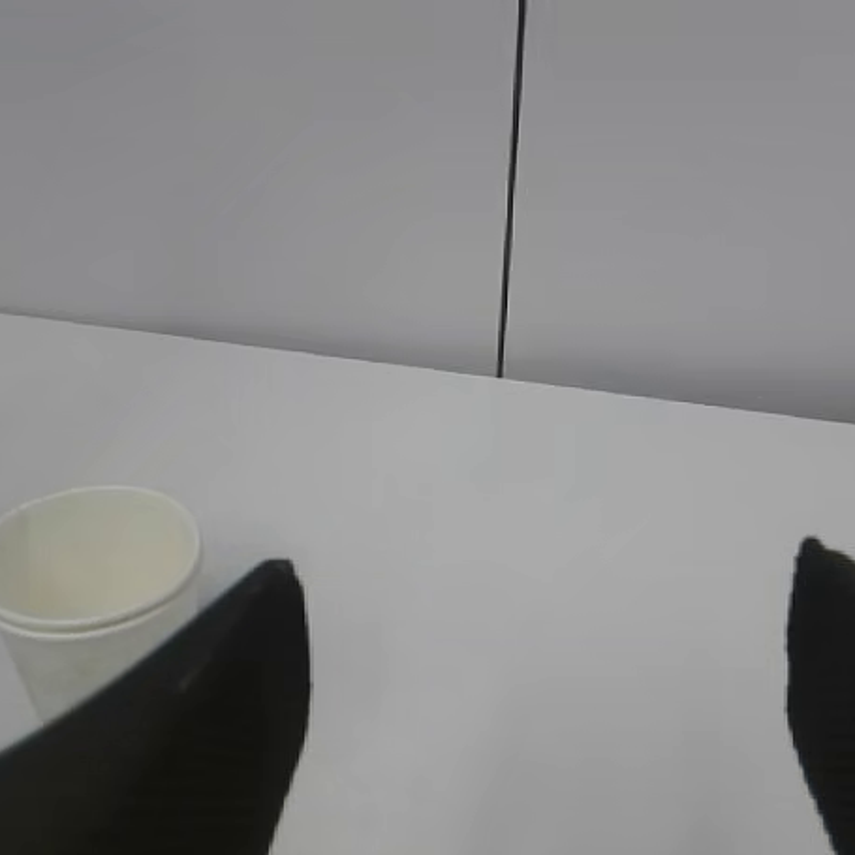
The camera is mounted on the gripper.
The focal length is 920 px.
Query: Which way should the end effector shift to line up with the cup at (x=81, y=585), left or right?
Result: left
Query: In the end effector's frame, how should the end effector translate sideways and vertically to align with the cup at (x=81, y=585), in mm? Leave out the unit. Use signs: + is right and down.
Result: (-175, 132)
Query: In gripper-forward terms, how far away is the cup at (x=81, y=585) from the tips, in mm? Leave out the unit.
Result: 200
